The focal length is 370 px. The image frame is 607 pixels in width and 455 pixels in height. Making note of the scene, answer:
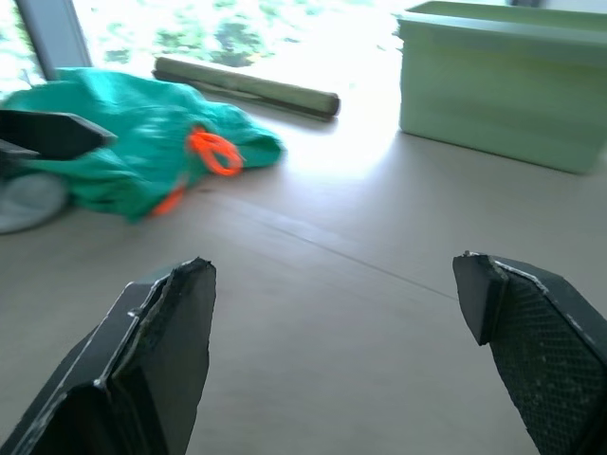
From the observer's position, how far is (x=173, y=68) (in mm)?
553

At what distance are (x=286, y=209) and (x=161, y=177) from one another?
10.9 centimetres

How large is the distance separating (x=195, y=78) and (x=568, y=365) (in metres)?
0.566

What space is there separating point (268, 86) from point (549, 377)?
0.469 metres

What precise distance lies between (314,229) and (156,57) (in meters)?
0.473

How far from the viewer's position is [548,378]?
6.6 centimetres

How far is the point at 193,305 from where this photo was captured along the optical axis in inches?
3.15

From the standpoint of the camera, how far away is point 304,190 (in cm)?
31.9

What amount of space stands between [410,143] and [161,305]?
37.6 cm

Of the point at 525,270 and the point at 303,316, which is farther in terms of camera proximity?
the point at 303,316

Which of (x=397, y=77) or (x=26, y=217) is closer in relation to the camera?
(x=26, y=217)

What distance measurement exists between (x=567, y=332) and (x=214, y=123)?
1.187 feet

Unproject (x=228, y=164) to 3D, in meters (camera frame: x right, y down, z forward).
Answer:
(-0.069, -0.057, 0.341)

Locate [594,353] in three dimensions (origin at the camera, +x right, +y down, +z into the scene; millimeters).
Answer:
(45, 20, 57)

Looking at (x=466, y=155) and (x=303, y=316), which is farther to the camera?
(x=466, y=155)

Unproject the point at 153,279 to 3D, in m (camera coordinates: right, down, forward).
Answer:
(-0.030, 0.011, 0.075)

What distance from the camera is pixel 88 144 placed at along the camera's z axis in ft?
0.755

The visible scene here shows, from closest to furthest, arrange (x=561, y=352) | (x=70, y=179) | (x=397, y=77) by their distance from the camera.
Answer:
(x=561, y=352) < (x=70, y=179) < (x=397, y=77)

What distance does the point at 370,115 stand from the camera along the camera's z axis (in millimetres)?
466

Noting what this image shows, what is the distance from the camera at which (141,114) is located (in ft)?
1.150

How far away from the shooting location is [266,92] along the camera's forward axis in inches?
19.02

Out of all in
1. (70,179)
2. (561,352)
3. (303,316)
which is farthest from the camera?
(70,179)

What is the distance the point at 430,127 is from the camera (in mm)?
407
